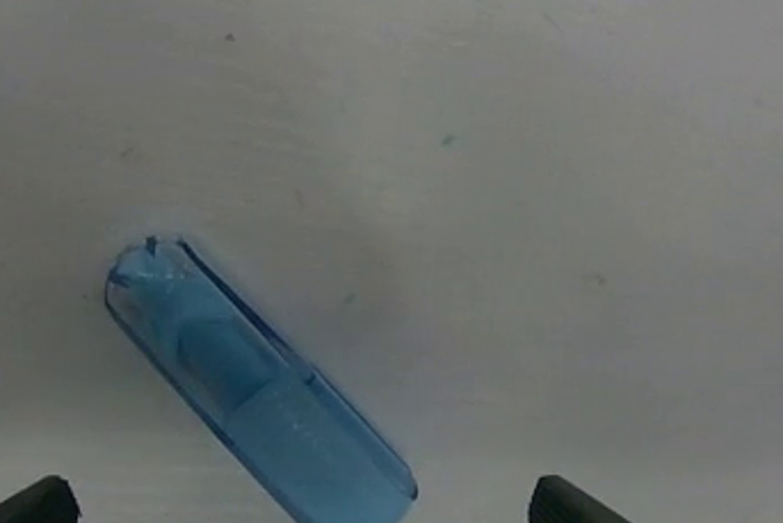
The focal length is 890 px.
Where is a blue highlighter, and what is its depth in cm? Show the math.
Position in the image: (316, 455)
Opposite edges: (214, 430), (296, 354)
Size in pixels = √((296 − 214)² + (430 − 354)²) = 112 px
Actual size ≈ 2.3 cm
Depth = focal length × actual size / size in pixels = 890 × 2.3 / 112 = 18.3 cm
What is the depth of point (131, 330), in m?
0.172
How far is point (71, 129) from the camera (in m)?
0.160
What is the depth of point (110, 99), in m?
0.160
